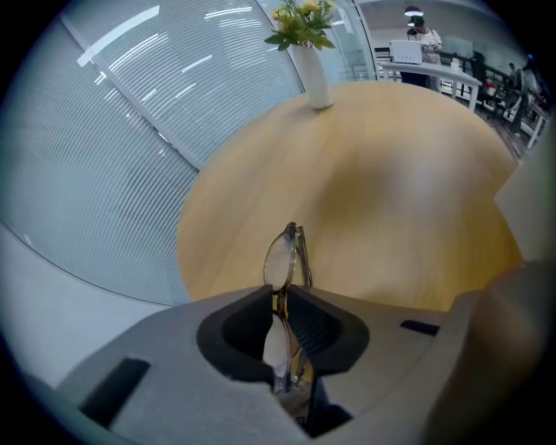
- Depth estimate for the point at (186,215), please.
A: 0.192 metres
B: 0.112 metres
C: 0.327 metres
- C
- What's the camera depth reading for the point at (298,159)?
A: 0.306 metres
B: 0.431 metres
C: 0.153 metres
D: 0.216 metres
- D
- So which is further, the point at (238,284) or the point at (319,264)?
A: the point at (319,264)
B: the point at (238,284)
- B
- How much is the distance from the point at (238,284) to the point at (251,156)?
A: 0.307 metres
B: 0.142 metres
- A
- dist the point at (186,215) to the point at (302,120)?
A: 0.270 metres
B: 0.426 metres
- B
